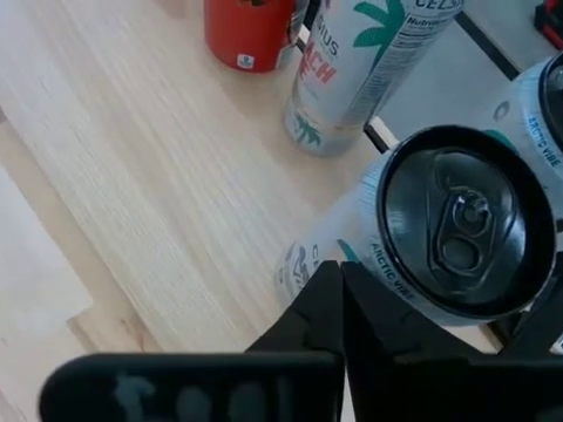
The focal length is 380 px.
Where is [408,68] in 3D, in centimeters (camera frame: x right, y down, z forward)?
(6.3, -7.0, 18.4)

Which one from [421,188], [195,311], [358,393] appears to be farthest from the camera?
[195,311]

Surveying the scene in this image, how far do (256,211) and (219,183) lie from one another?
30 mm

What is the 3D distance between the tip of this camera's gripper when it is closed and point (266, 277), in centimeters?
13.3

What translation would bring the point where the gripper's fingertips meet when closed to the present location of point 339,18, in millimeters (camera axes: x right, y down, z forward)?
(9, -104, 57)

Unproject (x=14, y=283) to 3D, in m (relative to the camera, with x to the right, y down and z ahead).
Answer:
(-0.173, 0.047, 0.255)

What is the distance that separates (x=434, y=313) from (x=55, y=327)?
0.802ft

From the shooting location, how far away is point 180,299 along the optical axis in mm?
225

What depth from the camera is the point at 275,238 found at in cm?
24.5

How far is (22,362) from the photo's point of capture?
0.24 meters

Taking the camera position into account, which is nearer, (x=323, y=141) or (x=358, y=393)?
(x=358, y=393)

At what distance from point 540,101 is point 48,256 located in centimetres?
28.8

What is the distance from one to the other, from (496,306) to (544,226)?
0.093 ft

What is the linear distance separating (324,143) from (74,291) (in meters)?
0.19

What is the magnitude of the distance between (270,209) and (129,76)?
13.1 cm

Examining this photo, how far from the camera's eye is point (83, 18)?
0.880 ft

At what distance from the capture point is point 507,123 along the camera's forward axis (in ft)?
0.43

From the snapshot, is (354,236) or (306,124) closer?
(354,236)

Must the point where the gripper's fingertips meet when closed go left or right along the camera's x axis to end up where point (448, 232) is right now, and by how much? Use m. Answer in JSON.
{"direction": "right", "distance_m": 0.028}

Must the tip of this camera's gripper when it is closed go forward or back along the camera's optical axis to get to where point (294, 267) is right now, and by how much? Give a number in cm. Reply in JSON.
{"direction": "forward", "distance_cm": 7.6}

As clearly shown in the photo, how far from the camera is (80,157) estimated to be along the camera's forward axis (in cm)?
24.1

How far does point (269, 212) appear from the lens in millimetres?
250

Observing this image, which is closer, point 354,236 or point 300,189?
point 354,236

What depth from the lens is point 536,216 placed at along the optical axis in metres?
0.11

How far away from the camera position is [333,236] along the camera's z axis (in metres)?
0.13

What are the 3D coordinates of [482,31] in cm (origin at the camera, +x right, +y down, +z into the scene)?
(86.1, -77.1, 157.7)

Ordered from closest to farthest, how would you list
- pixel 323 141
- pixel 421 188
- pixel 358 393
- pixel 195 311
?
pixel 358 393, pixel 421 188, pixel 195 311, pixel 323 141
